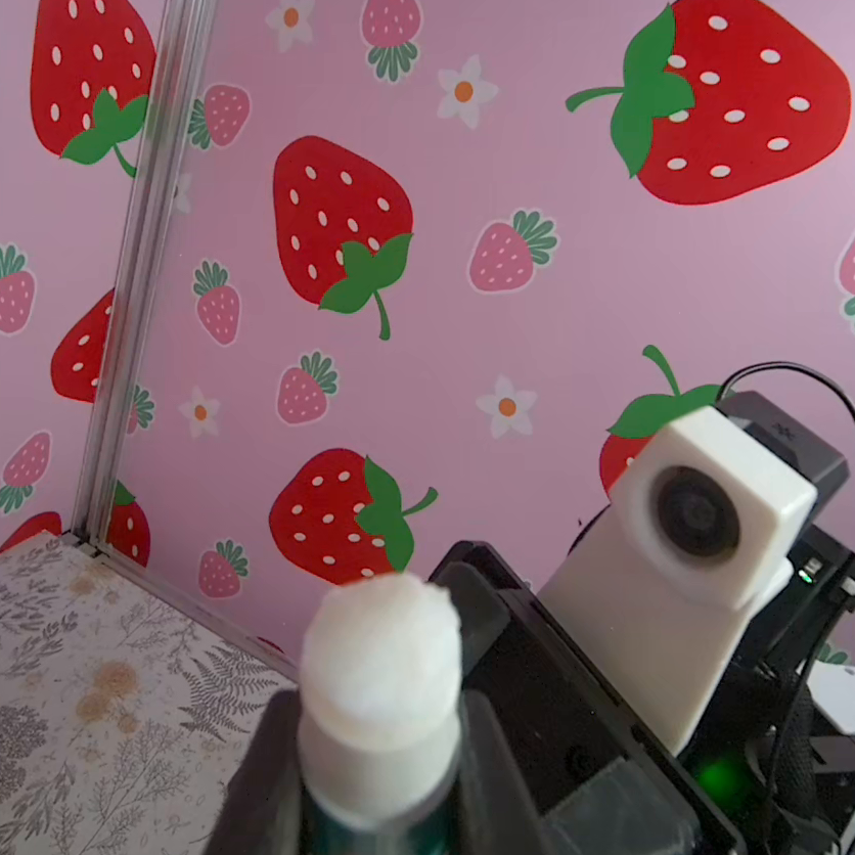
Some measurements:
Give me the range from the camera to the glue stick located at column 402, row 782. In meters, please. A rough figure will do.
About 0.07 m.
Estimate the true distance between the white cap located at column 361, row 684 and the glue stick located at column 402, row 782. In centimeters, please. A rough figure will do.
About 1 cm.
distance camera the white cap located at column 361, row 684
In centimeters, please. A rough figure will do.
About 7 cm.
